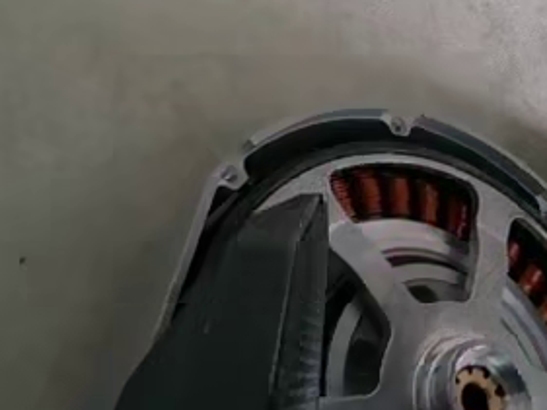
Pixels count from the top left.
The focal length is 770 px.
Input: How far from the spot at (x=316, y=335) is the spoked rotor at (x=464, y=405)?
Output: Roughly 2.9 cm in a straight line.
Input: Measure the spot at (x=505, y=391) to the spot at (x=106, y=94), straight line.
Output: approx 8.1 cm
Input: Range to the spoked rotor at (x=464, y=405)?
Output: I'd estimate 11.0 cm.
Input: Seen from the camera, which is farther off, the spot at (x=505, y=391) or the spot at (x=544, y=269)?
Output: The spot at (x=544, y=269) is more distant.
